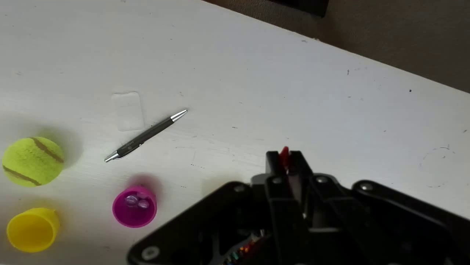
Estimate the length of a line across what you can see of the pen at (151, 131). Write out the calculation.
Physical size ≈ 13.7 cm
Edge pixels: (107, 162), (186, 108)
Size in the image = √((186 - 107)² + (162 - 108)²) = 96 px
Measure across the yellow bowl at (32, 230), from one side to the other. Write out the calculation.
Physical size ≈ 6.2 cm
Edge pixels: (28, 210), (40, 251)
Size in the image = √((40 - 28)² + (251 - 210)²) = 43 px
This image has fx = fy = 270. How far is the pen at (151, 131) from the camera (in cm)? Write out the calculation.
Distance = focal length × physical size / size in the image = 270 × 13.7 / 96 = 38.5 cm
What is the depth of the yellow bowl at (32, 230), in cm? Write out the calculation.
Distance = focal length × physical size / size in the image = 270 × 6.2 / 43 = 38.9 cm
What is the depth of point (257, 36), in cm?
37.9
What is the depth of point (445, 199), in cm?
49.0
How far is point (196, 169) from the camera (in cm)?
41.1
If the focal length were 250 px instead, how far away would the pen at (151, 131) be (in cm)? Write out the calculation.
Distance = focal length × physical size / size in the image = 250 × 13.7 / 96 = 35.7 cm
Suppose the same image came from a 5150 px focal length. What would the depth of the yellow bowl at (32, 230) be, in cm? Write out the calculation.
Distance = focal length × physical size / size in the image = 5150 × 6.2 / 43 = 742.6 cm
